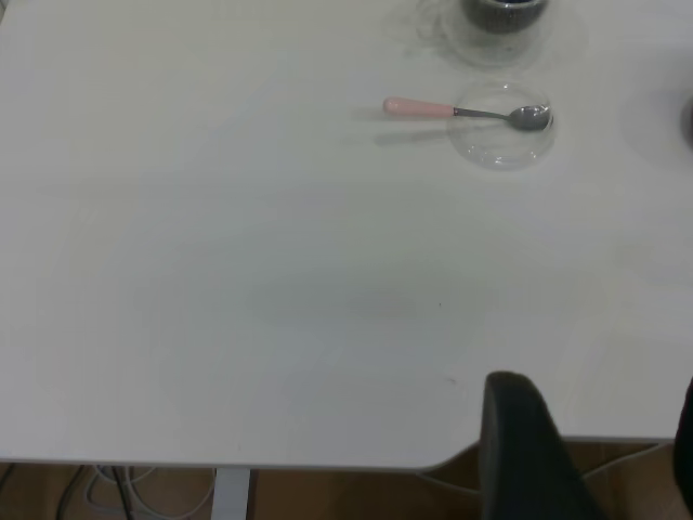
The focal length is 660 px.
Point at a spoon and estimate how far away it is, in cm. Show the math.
Location: (527, 118)
Endpoints: (383, 110), (551, 118)
Size in pixels = √((551 − 383)² + (118 − 110)²) = 168 px
Physical size ≈ 14.0 cm
Depth = focal length × physical size / size in pixels = 660 × 14.0 / 168 = 55.0 cm
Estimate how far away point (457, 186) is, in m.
0.540
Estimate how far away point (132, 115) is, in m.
0.578
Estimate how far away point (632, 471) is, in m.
1.156
